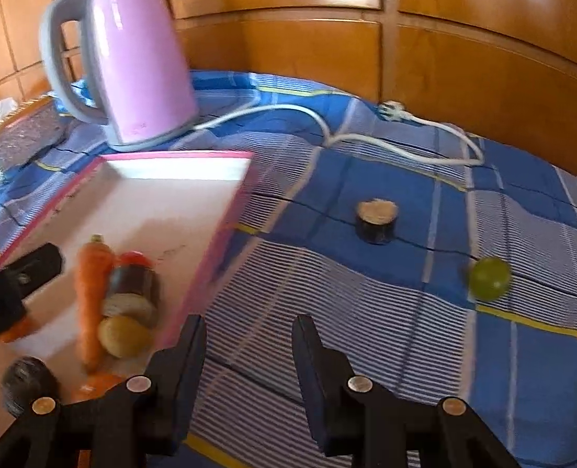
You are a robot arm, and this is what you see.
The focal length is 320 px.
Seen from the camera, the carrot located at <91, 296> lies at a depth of 17 cm.
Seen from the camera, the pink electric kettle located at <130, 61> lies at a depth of 32 cm.
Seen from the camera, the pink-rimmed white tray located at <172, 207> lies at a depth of 28 cm.
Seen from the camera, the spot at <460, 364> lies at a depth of 17 cm.
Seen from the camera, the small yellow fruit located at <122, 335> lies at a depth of 16 cm.
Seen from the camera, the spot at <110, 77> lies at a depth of 32 cm.
